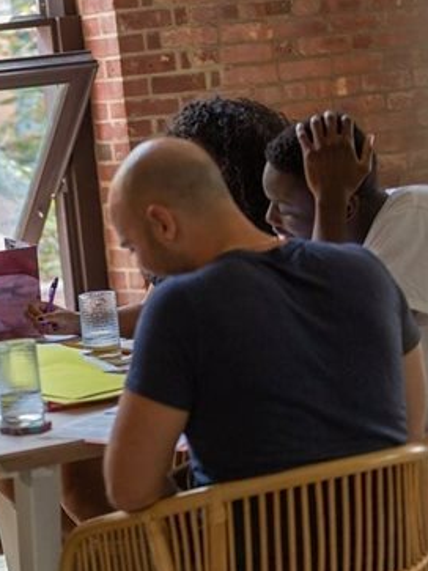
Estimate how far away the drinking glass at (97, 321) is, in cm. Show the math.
Endpoints: (96, 291), (102, 352)
True size ≈ 12.8 cm
Size in the image = sqrt((102 - 96)^2 + (352 - 291)^2) = 61 px
Focal length ≈ 2520 px
Distance = focal length * true size / size in the image = 2520 * 12.8 / 61 = 528.8 cm
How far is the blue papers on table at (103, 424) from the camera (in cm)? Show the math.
Endpoints: (53, 426), (186, 437)
True size ≈ 21.9 cm
Size in the image = sqrt((186 - 53)^2 + (437 - 426)^2) = 133 px
Distance = focal length * true size / size in the image = 2520 * 21.9 / 133 = 414.9 cm
